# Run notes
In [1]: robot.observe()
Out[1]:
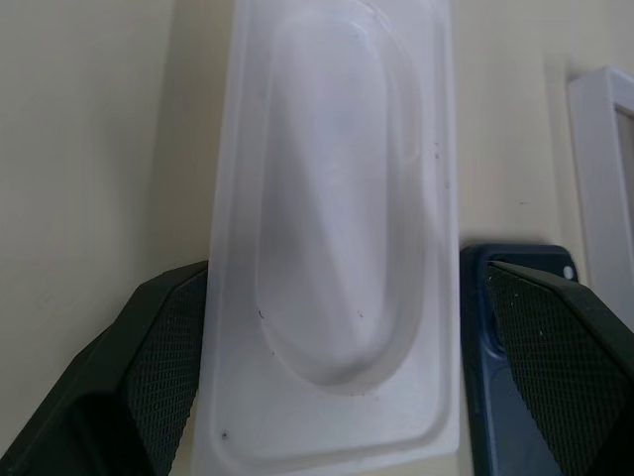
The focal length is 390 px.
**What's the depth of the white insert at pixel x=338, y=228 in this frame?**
About 0.12 m

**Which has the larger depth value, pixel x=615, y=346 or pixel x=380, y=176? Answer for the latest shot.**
Pixel x=380, y=176

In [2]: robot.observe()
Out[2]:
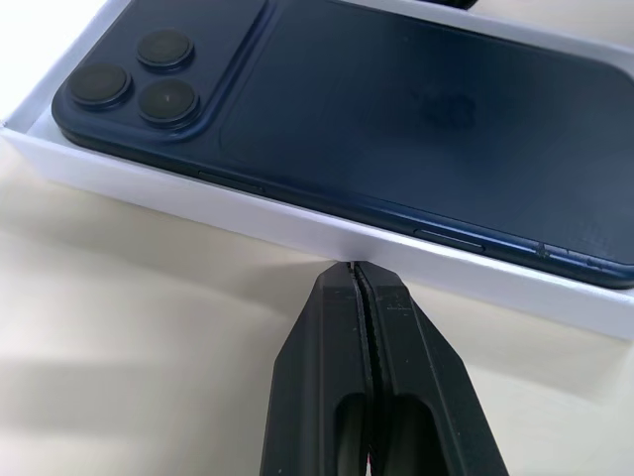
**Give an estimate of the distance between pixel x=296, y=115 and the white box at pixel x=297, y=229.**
About 0.03 m

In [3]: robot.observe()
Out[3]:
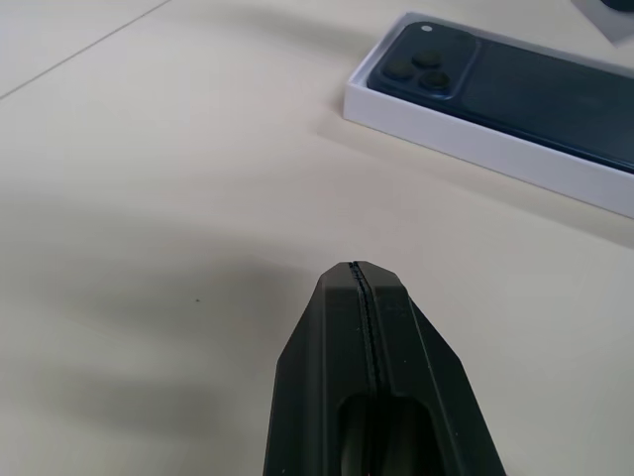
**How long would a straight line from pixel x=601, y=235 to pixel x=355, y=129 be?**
About 0.12 m

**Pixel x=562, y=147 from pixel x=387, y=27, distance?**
About 0.14 m

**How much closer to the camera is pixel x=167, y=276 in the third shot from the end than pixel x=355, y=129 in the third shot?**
0.11 m

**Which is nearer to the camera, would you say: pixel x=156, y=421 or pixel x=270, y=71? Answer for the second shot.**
Pixel x=156, y=421

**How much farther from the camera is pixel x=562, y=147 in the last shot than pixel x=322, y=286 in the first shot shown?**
0.05 m

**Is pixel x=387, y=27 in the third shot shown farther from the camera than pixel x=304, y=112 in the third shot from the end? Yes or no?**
Yes

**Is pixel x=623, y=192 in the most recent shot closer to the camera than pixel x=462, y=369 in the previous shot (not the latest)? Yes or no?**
No

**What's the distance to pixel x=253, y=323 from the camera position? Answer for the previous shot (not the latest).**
About 0.10 m

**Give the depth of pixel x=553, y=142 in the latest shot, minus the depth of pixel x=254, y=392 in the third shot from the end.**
0.07 m

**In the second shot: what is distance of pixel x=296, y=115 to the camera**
About 0.10 m

